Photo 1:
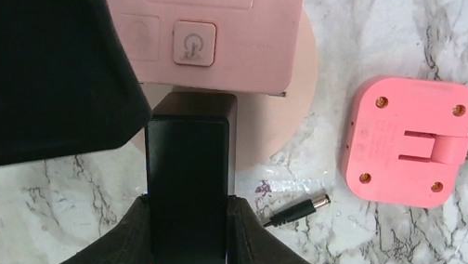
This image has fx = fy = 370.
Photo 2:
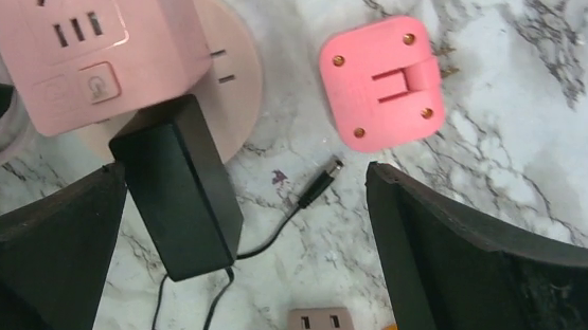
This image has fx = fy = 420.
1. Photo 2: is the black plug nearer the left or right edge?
left
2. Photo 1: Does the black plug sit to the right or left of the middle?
right
